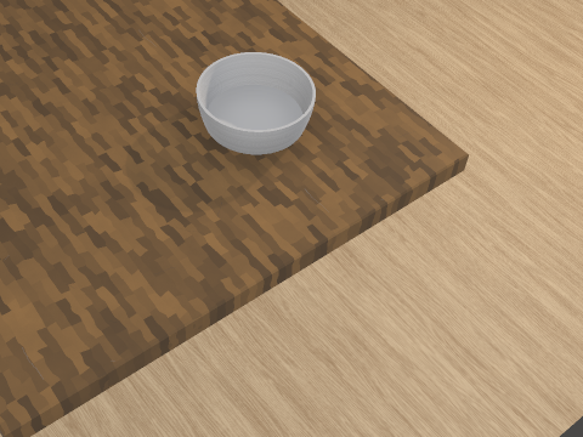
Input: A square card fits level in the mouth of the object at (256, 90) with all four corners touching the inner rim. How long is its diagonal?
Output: 5.1 in
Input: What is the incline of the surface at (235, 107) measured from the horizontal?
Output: 0°
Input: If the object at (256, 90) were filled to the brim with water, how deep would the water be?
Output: 1.6 in
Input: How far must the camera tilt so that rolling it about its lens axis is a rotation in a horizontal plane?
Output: 40°
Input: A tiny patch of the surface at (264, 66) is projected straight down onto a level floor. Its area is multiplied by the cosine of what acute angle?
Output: 81°
